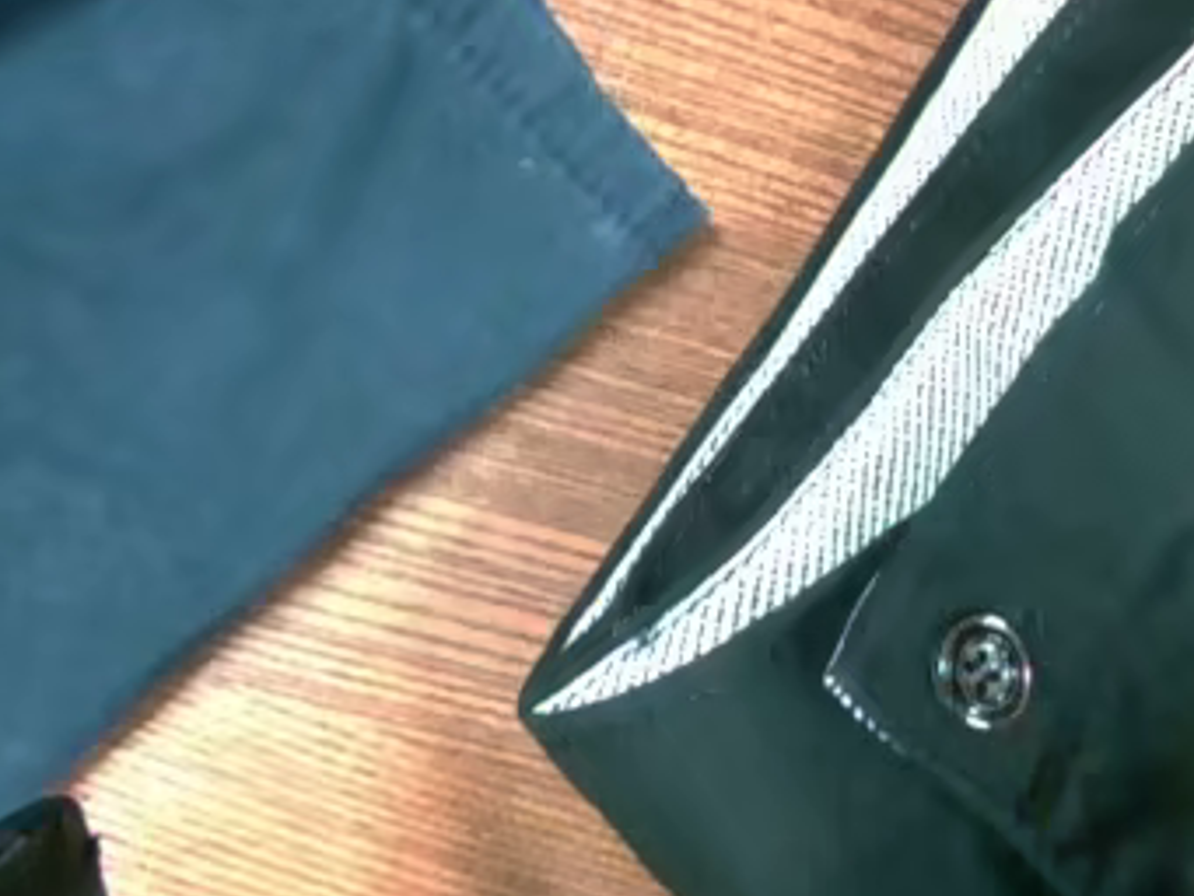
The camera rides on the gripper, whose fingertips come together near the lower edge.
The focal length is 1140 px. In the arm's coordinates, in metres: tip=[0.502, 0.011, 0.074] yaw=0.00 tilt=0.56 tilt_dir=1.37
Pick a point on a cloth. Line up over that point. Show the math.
Cloth: at (103, 176)
Where the gripper would land: (599, 742)
Error right in the image ≈ -0.071 m
Error up in the image ≈ 0.078 m
Image right, in the arm's axes = (cos(yaw), sin(yaw)) = (cos(0.00), sin(0.00)) = (1.000, 0.000)
Image up, in the arm's axes = (-sin(yaw), cos(yaw)) = (0.000, 1.000)
Move = error right × image right + error up × image up = -0.071 × (1.000, 0.000) + 0.078 × (0.000, 1.000) = (-0.071, 0.078) m
Target = tip + move = (0.502, 0.011) + (-0.071, 0.078) = (0.431, 0.089) m
Distance to move = √((-0.071)² + 0.078²) = 0.105 m
Lined up already (within 0.02 m)? 0.105 ≥ 0.02, so no
